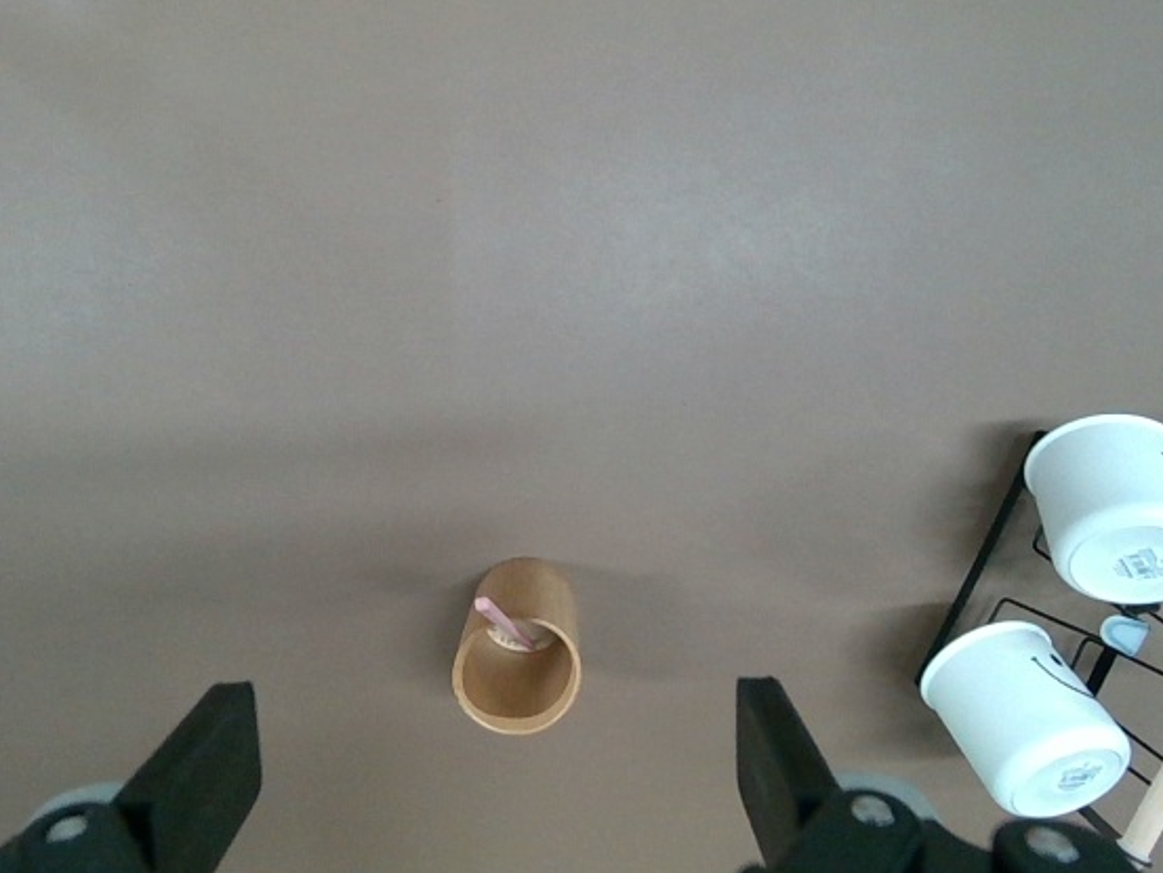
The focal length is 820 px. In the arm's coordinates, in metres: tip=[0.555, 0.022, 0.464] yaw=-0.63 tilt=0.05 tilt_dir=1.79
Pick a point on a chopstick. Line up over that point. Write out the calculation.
Chopstick: pixel (501, 619)
Going straight down, the gripper lands at: (555, 419)
Gap right in the picture ≈ -0.036 m
Gap up in the picture ≈ -0.124 m
Picture right, in the arm's axes = (cos(yaw), sin(yaw)) = (cos(-0.63), sin(-0.63)) = (0.808, -0.589)
Picture up, in the arm's axes = (-sin(yaw), cos(yaw)) = (0.589, 0.808)
Move = gap right × picture right + gap up × picture up = -0.036 × (0.808, -0.589) + (-0.124) × (0.589, 0.808) = (-0.102, -0.079) m
New position = tip + move = (0.555, 0.022) + (-0.102, -0.079) = (0.453, -0.057) m
Distance to move = √((-0.102)² + (-0.079)²) = 0.129 m
Lined up before the move (within 0.02 m)? 0.129 ≥ 0.02, so no
